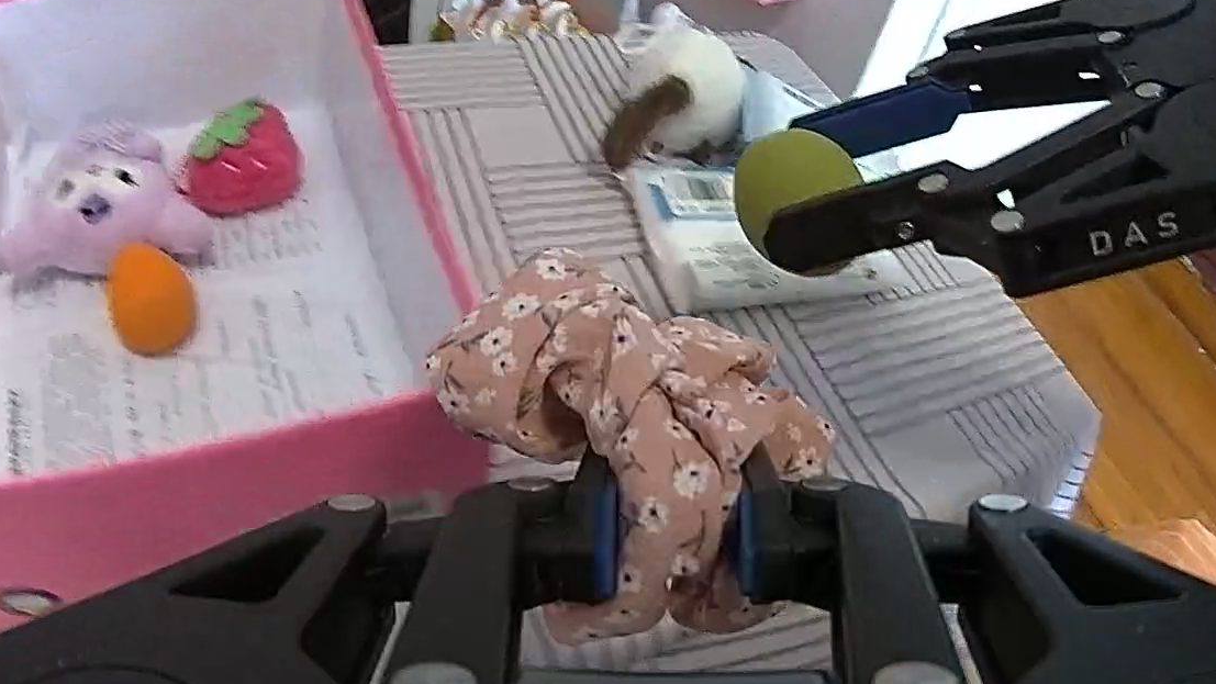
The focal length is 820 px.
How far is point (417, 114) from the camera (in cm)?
46.3
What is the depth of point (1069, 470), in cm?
40.8
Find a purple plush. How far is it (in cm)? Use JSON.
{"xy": [106, 191], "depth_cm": 30.8}
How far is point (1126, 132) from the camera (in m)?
0.17
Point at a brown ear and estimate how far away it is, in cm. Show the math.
Pixel: (624, 142)
Edges: (604, 157), (682, 79)
Span in the image = √((682 − 604)² + (157 − 79)²) = 110 px
Actual span ≈ 6.1 cm
Depth = focal length × actual span / span in the image = 820 × 6.1 / 110 = 45.5 cm
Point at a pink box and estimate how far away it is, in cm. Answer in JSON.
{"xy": [167, 37], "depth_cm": 35.9}
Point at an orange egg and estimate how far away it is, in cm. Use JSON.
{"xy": [148, 290], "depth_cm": 28.9}
